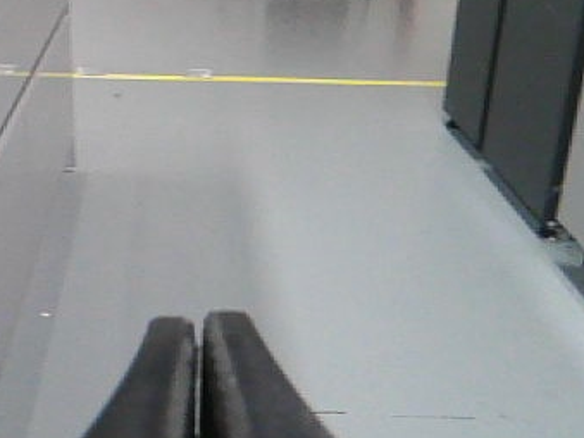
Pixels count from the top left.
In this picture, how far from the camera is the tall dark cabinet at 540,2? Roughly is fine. 2.32 m
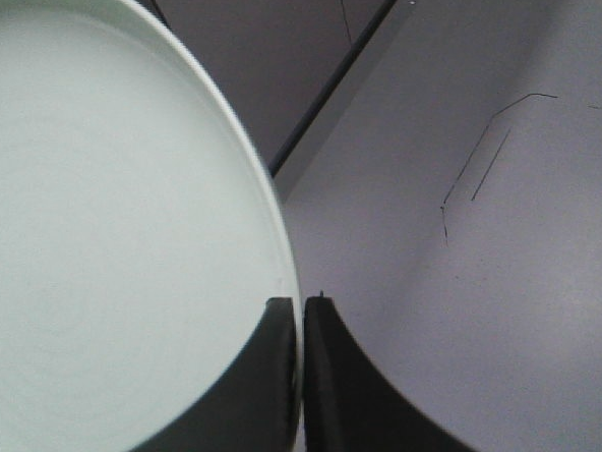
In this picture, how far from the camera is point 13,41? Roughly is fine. 0.16 m
